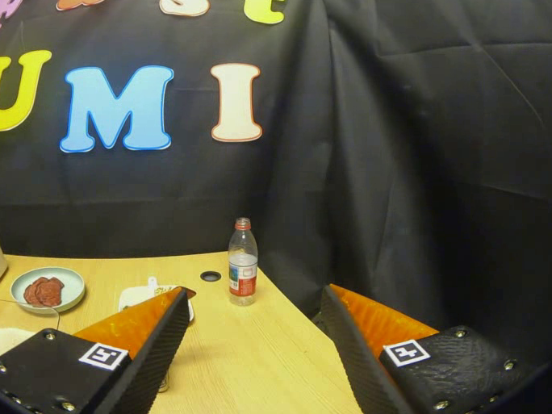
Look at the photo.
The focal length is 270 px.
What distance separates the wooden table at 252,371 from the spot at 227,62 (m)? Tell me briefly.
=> Somewhere around 0.953 m.
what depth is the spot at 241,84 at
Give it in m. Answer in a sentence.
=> I'd estimate 0.767 m.
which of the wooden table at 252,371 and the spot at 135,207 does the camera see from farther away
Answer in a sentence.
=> The farther one is the spot at 135,207.
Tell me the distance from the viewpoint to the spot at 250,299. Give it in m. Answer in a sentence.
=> I'd say 0.540 m.
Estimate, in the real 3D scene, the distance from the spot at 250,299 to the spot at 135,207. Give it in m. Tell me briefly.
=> Around 0.470 m.
